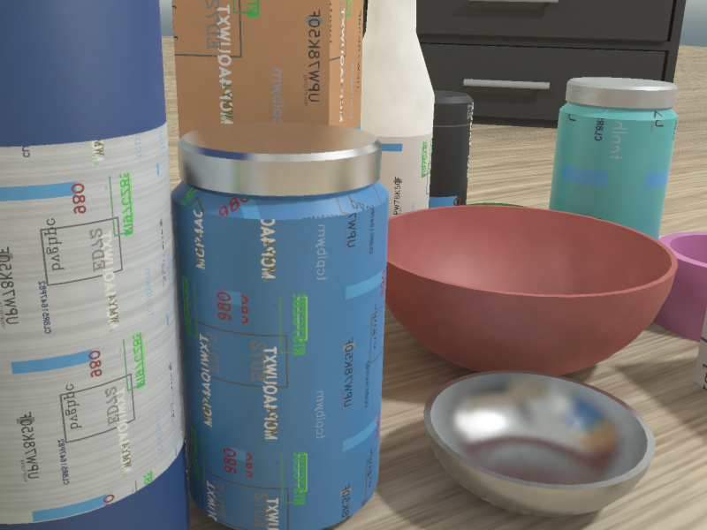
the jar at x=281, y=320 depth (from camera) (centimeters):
24.8
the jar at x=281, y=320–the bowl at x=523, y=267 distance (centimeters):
28.7
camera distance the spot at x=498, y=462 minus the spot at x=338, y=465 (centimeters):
5.2
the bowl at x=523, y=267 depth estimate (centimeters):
50.0
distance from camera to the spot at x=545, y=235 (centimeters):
49.8
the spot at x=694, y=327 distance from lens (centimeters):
46.3
